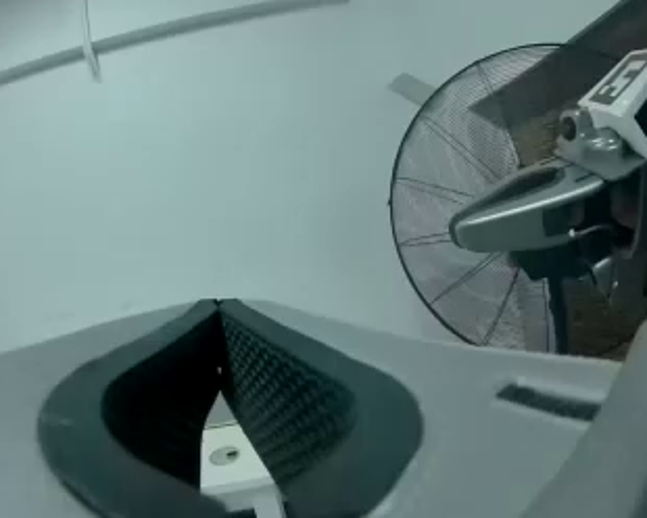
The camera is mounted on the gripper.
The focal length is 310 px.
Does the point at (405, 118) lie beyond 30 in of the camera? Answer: Yes
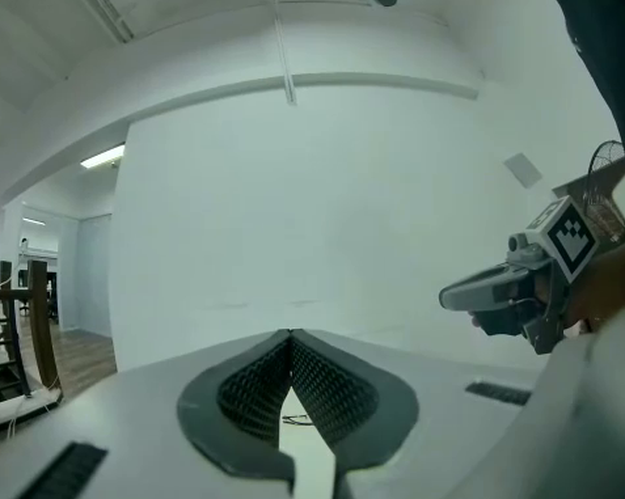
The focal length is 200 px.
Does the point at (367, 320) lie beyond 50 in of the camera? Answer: No
